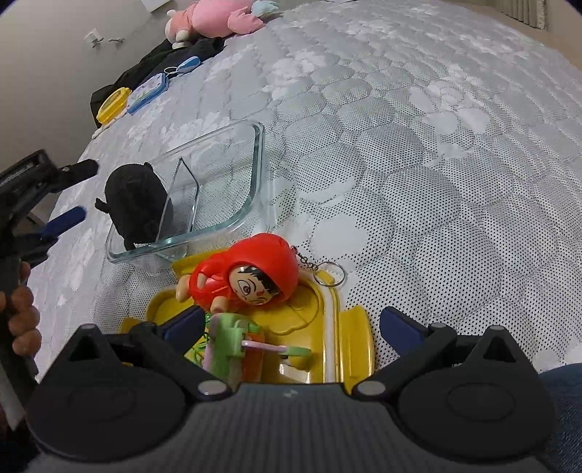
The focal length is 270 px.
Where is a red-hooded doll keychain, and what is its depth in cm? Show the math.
Pixel: (251, 278)
Endpoints: (230, 247), (259, 304)
Size in pixels = √((259 - 230)² + (304 - 247)²) = 64 px
Physical size ≈ 4.2 cm
Distance = focal length · physical size / size in pixels = 270 · 4.2 / 64 = 17.7 cm
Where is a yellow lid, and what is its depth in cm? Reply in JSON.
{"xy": [327, 338], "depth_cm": 17.1}
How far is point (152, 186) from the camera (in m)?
0.248
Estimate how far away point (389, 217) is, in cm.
20.8
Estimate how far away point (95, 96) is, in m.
0.826
